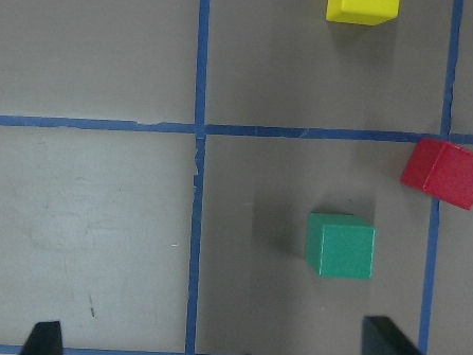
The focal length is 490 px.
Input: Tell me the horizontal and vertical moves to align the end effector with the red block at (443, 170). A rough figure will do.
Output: Right 232 mm, up 11 mm
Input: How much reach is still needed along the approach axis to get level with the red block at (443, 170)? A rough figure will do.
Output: ~286 mm
